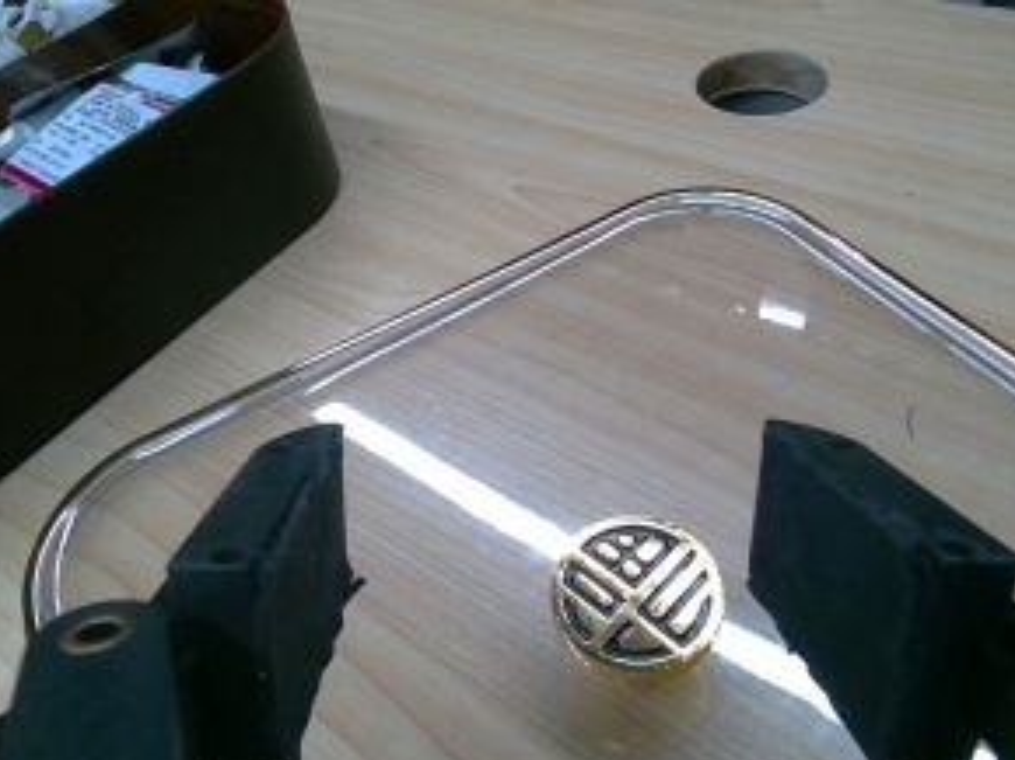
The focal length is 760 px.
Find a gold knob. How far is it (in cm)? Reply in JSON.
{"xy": [638, 590], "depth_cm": 14.6}
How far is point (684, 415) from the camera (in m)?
0.208
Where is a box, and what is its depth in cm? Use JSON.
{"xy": [96, 225], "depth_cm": 21.9}
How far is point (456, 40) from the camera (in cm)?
36.3
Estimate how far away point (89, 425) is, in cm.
24.0
